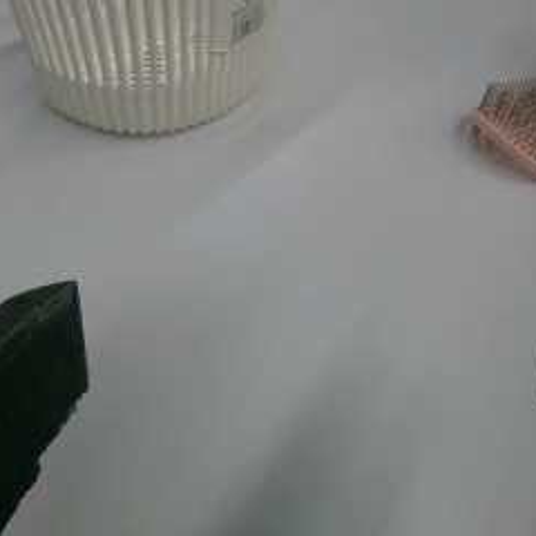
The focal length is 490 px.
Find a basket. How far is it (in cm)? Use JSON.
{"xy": [148, 65], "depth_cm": 23.8}
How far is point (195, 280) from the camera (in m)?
0.216
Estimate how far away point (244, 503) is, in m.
0.161
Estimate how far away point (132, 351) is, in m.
0.192
